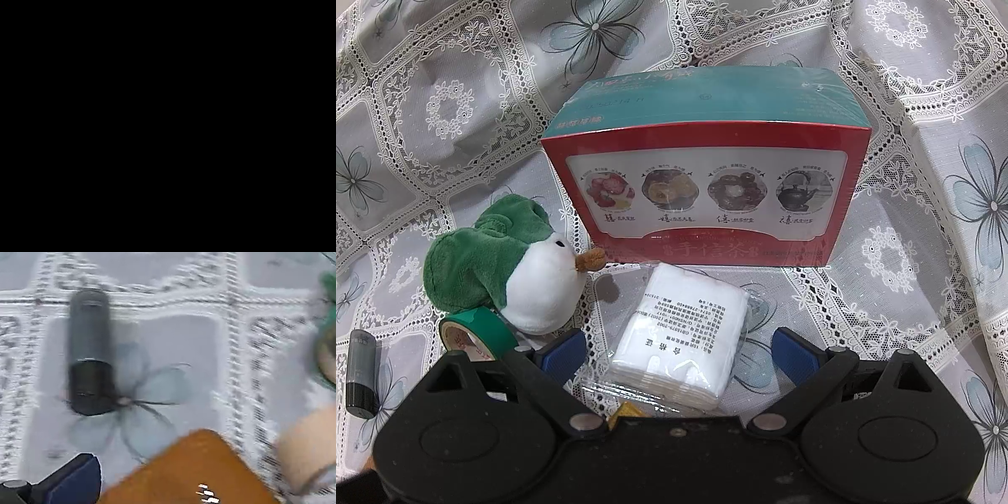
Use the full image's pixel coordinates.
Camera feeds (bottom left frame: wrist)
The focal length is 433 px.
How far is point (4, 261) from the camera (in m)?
0.28
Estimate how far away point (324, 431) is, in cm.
18.2
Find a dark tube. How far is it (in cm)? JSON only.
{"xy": [90, 353], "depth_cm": 22.1}
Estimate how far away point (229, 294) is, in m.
0.27
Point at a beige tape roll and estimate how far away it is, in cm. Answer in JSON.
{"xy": [324, 446], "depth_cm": 18.1}
